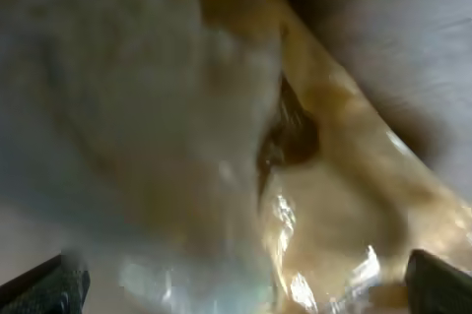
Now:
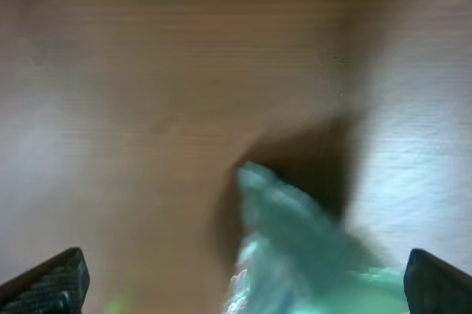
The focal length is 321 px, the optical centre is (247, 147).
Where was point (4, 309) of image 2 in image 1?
on the gripper
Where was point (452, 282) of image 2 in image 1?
on the gripper
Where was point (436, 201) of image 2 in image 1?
out of view
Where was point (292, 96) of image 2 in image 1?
out of view
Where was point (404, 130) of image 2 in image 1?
out of view
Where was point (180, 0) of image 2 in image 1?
out of view
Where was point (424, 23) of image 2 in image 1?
out of view
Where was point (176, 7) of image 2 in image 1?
out of view
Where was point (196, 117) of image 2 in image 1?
out of view
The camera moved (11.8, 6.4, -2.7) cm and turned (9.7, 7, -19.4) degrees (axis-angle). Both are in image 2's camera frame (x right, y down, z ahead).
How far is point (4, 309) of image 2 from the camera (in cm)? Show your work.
Match in image 1: it moves with the camera, so can't triangulate
Depth by eye ≈ 6.4 cm
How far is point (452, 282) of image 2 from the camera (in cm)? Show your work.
Match in image 1: it moves with the camera, so can't triangulate
Depth by eye ≈ 7.4 cm
